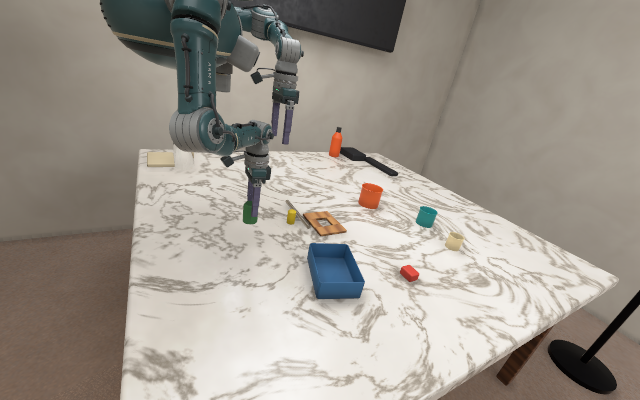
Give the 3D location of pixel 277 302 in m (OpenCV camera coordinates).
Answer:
(-0.110, 0.266, 0.725)

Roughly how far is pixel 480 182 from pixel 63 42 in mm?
3360

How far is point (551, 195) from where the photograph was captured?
2.32 metres

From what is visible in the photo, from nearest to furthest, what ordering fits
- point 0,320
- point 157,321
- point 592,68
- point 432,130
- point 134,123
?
point 157,321
point 0,320
point 134,123
point 592,68
point 432,130

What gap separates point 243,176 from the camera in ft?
4.67

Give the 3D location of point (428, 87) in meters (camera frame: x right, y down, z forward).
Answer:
(1.123, -1.164, 2.891)

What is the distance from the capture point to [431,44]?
8.744 ft

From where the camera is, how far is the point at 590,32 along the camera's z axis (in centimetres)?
204.7

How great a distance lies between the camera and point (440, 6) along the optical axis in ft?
8.28

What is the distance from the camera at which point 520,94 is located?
2.46 metres

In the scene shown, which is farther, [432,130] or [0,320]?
[432,130]

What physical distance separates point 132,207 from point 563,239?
11.103 feet

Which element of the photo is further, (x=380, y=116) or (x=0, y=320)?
(x=380, y=116)

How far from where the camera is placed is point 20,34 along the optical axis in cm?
143.7

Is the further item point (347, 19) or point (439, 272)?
point (347, 19)

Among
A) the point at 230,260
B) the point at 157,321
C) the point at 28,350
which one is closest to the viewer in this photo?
the point at 157,321

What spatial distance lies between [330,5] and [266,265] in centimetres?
194.5

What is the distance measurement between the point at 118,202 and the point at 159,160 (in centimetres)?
93.7

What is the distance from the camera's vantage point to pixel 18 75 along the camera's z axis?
4.916ft

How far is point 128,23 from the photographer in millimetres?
544

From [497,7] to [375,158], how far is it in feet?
6.32

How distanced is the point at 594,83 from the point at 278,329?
2.78m

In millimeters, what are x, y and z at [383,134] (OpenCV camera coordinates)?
(658, -678, 2893)
